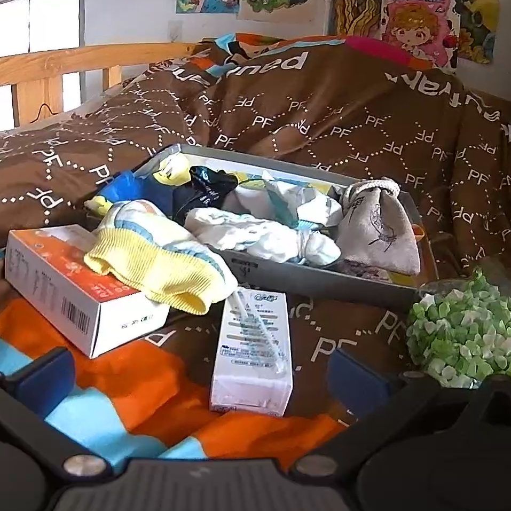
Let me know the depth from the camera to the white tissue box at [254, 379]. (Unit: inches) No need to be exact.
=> 10
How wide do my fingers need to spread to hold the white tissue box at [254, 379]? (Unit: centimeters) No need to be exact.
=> 5
